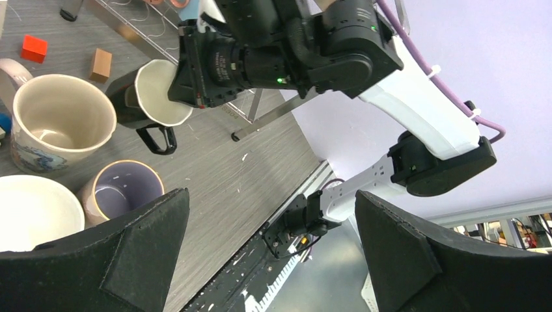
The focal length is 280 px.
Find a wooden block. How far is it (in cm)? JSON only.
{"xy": [100, 69], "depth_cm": 46.6}
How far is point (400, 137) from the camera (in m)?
0.452
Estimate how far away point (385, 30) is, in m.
0.271
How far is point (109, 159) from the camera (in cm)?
45.3
